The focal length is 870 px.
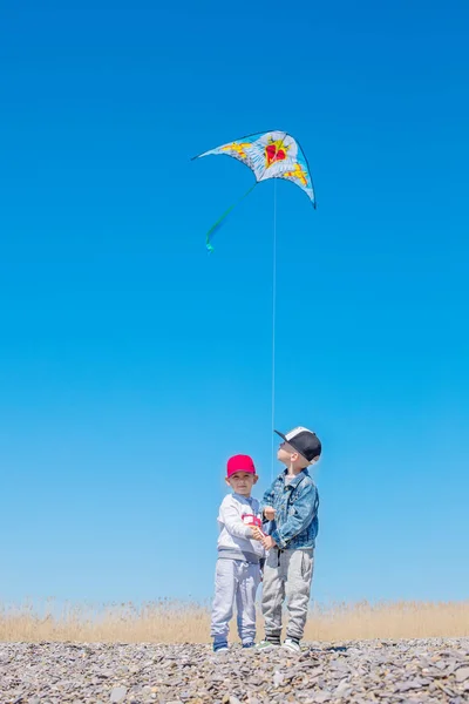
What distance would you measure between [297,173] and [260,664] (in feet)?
28.9

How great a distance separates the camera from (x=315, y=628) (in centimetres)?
1614

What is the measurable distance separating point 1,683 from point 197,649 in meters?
2.82

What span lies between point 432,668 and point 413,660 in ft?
1.44

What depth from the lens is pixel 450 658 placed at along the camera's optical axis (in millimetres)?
7633

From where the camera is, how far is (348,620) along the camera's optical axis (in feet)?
54.8

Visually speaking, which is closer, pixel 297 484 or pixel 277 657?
pixel 277 657

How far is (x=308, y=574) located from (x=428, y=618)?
8.40 meters

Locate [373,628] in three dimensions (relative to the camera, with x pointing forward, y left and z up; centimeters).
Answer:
(1631, -259, -515)

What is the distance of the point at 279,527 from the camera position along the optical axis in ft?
32.7

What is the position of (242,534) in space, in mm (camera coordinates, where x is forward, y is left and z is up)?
(10234, -89, -2136)

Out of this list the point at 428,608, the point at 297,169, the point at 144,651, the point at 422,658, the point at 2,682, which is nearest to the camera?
the point at 422,658

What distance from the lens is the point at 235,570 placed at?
10.4 metres

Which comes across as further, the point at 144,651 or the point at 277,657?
the point at 144,651

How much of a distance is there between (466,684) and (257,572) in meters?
3.89

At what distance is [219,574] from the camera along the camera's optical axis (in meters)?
10.4

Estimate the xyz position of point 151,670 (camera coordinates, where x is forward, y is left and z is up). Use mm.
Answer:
(8789, 831, -3202)

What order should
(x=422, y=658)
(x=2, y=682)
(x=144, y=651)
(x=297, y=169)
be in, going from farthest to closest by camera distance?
(x=297, y=169)
(x=144, y=651)
(x=2, y=682)
(x=422, y=658)

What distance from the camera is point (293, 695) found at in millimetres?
7320

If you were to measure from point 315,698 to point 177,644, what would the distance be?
22.2 ft

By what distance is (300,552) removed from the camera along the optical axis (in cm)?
984

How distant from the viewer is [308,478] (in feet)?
33.4

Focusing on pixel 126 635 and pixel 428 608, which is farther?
pixel 428 608
